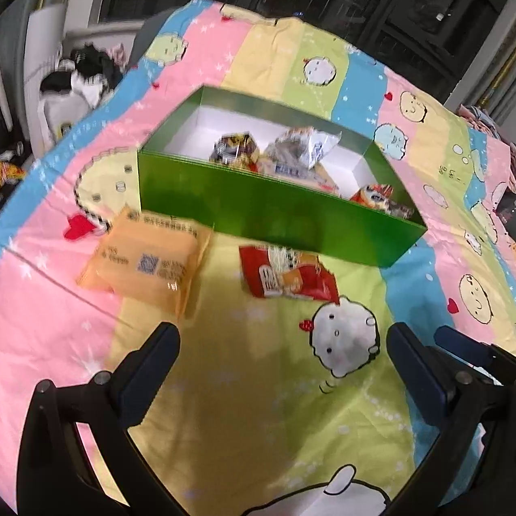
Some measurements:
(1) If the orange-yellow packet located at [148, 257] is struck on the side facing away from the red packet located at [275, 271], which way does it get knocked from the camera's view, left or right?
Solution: right
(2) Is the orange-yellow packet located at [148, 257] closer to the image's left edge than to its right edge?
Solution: yes
